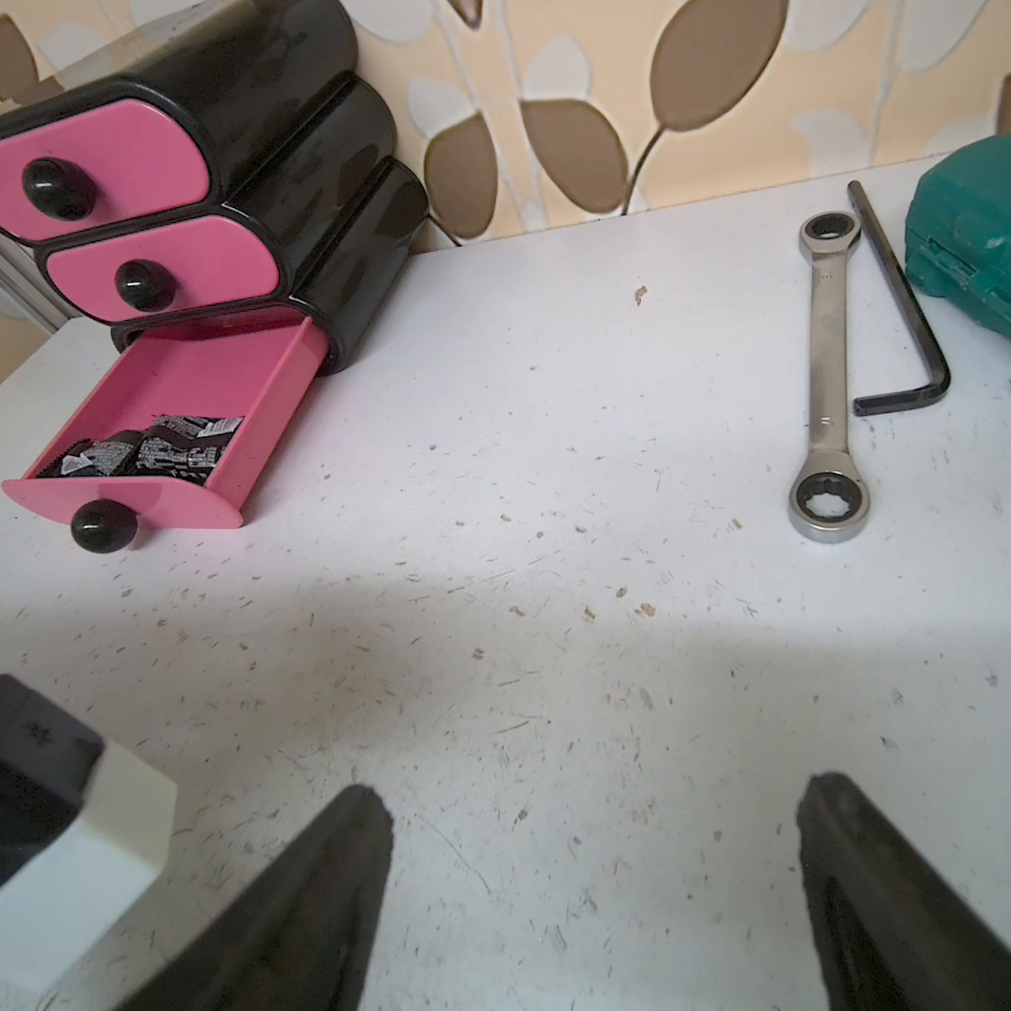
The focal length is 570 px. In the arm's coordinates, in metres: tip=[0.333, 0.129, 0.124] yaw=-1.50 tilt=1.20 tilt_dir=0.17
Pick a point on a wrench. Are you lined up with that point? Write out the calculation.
Wrench: at (826, 493)
Spot straight below the gripper: (681, 922)
Offset right in the picture ≈ 0.083 m
Offset up in the picture ≈ 0.150 m
Picture right, in the arm's axes = (cos(yaw), sin(yaw)) = (cos(-1.50), sin(-1.50)) = (0.071, -0.997)
Picture up, in the arm's axes = (-sin(yaw), cos(yaw)) = (0.997, 0.071)
Move = offset right × picture right + offset up × picture up = 0.083 × (0.071, -0.997) + 0.150 × (0.997, 0.071) = (0.155, -0.072) m
Goal = tip + move = (0.333, 0.129) + (0.155, -0.072) = (0.488, 0.057) m
Distance to move = √(0.155² + (-0.072)²) = 0.171 m
Lined up (within 0.02 m)? 0.171 ≥ 0.02, so no
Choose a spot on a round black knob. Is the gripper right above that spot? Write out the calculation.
Round black knob: at (101, 524)
Spot straight below the gripper: (681, 922)
Offset right in the picture ≈ -0.320 m
Offset up in the picture ≈ 0.184 m
Picture right, in the arm's axes = (cos(yaw), sin(yaw)) = (cos(-1.50), sin(-1.50)) = (0.071, -0.997)
Picture up, in the arm's axes = (-sin(yaw), cos(yaw)) = (0.997, 0.071)
Move = offset right × picture right + offset up × picture up = -0.320 × (0.071, -0.997) + 0.184 × (0.997, 0.071) = (0.161, 0.332) m
Goal = tip + move = (0.333, 0.129) + (0.161, 0.332) = (0.494, 0.461) m
Distance to move = √(0.161² + 0.332²) = 0.369 m
Lined up (within 0.02 m)? 0.369 ≥ 0.02, so no
